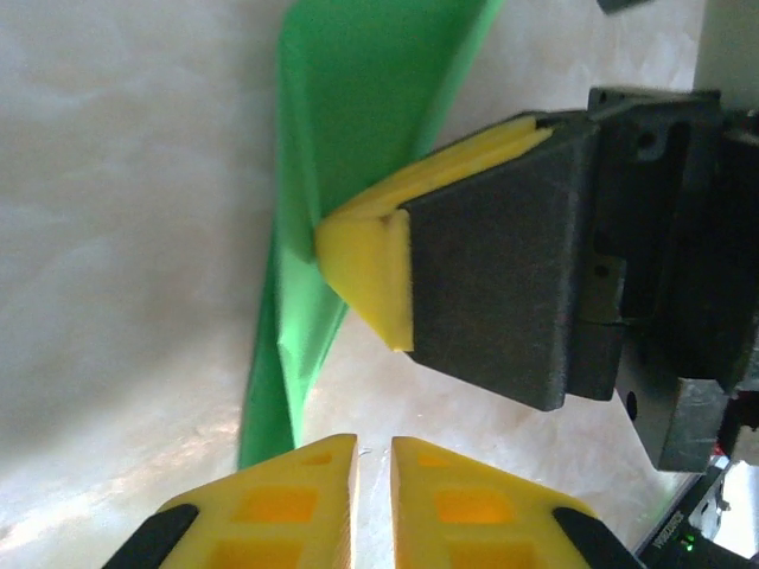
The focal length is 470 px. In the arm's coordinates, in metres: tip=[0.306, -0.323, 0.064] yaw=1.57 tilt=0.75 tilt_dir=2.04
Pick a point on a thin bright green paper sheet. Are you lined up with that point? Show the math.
Thin bright green paper sheet: at (372, 70)
Spot straight below the gripper: (266, 392)
Gap right in the picture ≈ 0.034 m
Gap up in the picture ≈ 0.091 m
Picture right, in the arm's axes = (cos(yaw), sin(yaw)) = (cos(1.57), sin(1.57)) = (0.001, 1.000)
Picture up, in the arm's axes = (-sin(yaw), cos(yaw)) = (-1.000, 0.001)
Move = gap right · picture right + gap up · picture up = 0.034 · (0.001, 1.000) + 0.091 · (-1.000, 0.001) = (-0.091, 0.034) m
New position = tip + move = (0.306, -0.323) + (-0.091, 0.034) = (0.215, -0.289) m
Length of the move = √((-0.091)² + 0.034²) = 0.097 m
Lined up (within 0.02 m)? 0.097 ≥ 0.02, so no
